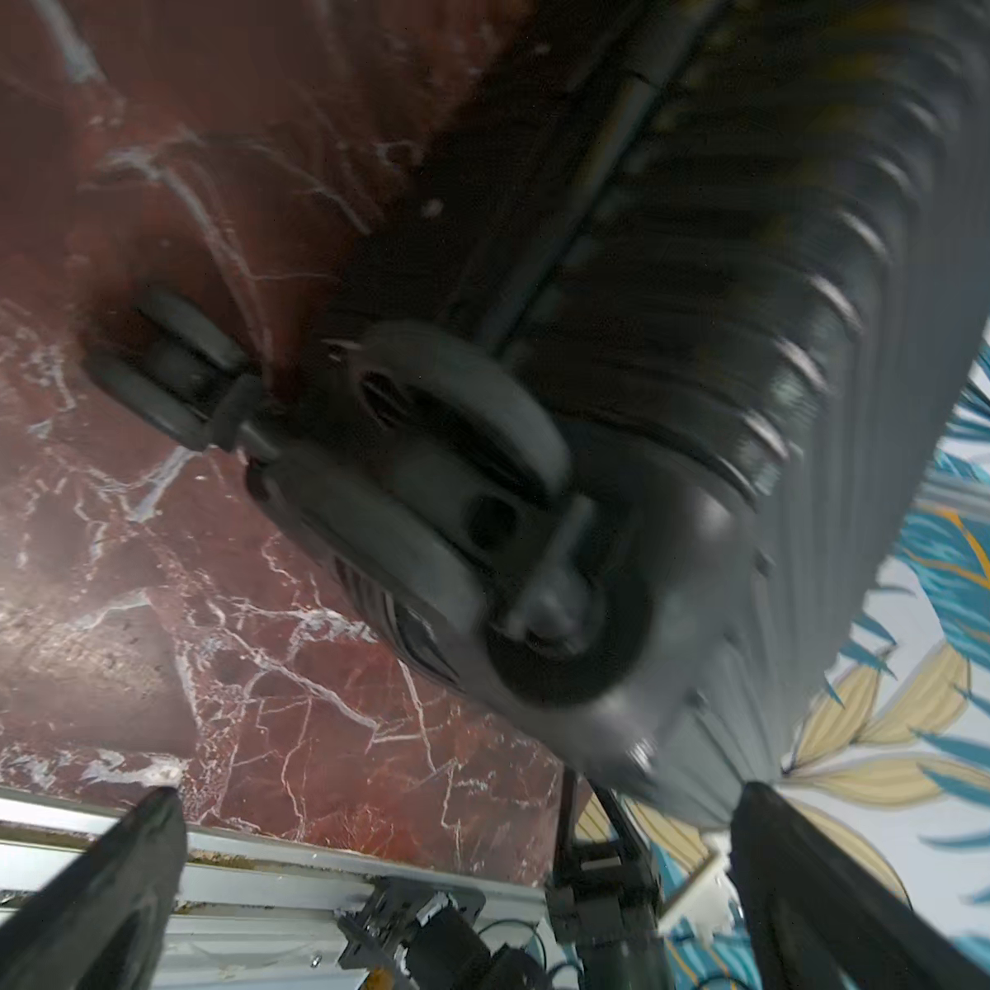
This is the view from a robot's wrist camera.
In gripper-forward terms, how far away is the suitcase seen at 638,355 from the tips?
Answer:
Close to 8.7 centimetres.
How far to the left or right of where the gripper is pointing is the suitcase seen at 638,355?
Answer:
Close to 4.8 centimetres to the right.
up or down, end-effector frame, gripper line to the wheel seen at 429,383, how far
Answer:
5.8 centimetres up relative to the gripper axis.
how far sideways is the wheel seen at 429,383 from the tool tip
Answer:
0.6 centimetres to the left, approximately.
What forward distance along the gripper's axis separates the fingertips from the wheel seen at 429,383?
Answer:
It's 4.0 centimetres.
